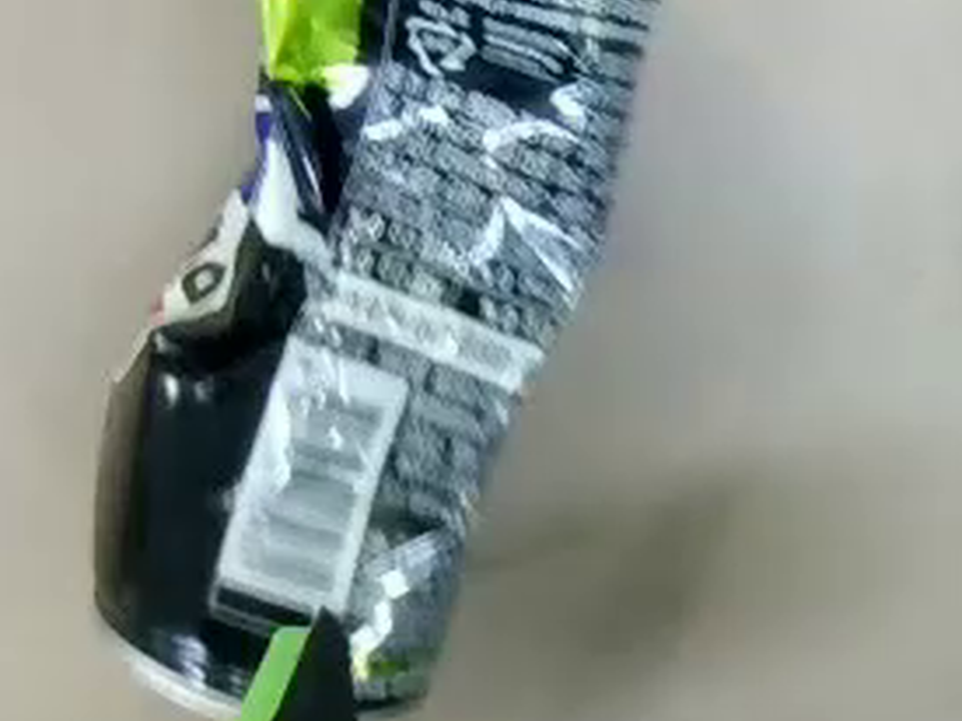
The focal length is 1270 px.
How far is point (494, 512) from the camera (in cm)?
20.4
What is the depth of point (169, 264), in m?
0.189
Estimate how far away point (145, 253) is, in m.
0.188
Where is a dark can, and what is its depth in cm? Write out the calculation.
Pixel: (341, 351)
Endpoints: (203, 238), (546, 350)
Span in the image = √((546 − 203)² + (350 − 238)²) = 361 px
Actual span ≈ 4.6 cm
Distance = focal length × actual span / span in the image = 1270 × 4.6 / 361 = 16.2 cm
